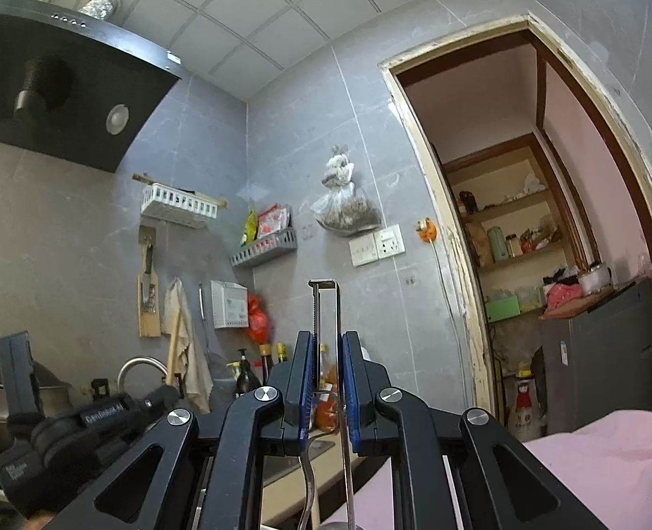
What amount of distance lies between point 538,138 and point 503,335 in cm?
147.2

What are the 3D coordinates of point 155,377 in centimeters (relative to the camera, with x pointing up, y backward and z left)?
(-33.3, -68.1, 50.2)

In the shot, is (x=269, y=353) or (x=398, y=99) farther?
(x=398, y=99)

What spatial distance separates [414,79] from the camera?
0.964m

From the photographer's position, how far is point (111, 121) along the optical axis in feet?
1.689

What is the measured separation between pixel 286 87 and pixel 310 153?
50.1 centimetres

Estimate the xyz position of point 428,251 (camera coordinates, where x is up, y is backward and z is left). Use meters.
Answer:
(0.037, -0.763, -0.288)

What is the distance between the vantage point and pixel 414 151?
0.822 meters

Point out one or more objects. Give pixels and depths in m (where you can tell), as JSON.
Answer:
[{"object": "curved metal handle", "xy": [306, 478]}, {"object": "thin metal ladle handle", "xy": [337, 326]}, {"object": "doorway", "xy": [534, 234], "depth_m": 1.612}]

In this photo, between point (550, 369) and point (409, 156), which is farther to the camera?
point (550, 369)

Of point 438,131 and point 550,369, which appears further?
point 438,131

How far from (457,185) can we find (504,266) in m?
0.729

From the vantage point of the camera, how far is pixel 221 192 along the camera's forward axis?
1.104 meters

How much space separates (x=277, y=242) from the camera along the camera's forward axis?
945mm

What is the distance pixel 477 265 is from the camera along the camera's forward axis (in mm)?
1777

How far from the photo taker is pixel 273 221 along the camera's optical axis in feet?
3.321

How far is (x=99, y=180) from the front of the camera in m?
0.655

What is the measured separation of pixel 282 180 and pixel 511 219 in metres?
1.664
